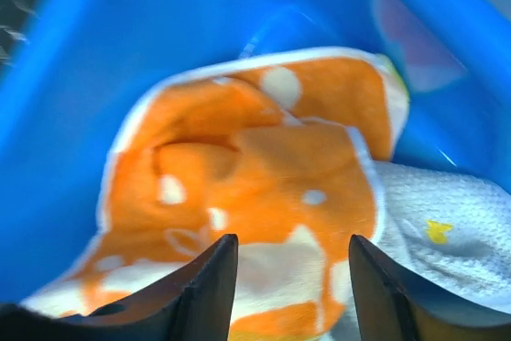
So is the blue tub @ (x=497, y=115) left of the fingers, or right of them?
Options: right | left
right
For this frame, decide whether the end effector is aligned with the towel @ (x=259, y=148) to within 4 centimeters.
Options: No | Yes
Yes
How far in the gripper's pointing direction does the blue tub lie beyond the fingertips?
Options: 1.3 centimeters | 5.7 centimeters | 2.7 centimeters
5.7 centimeters
